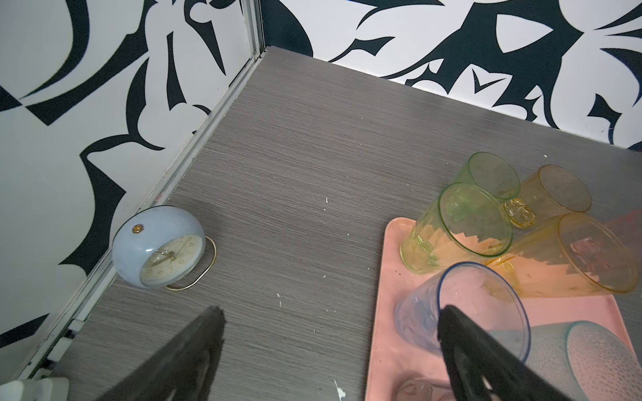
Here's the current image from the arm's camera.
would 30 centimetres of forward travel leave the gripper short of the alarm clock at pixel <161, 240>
no
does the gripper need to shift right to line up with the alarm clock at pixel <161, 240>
no
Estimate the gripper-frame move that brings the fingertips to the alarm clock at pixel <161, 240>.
left: 17.9 centimetres, down: 6.4 centimetres, forward: 13.7 centimetres
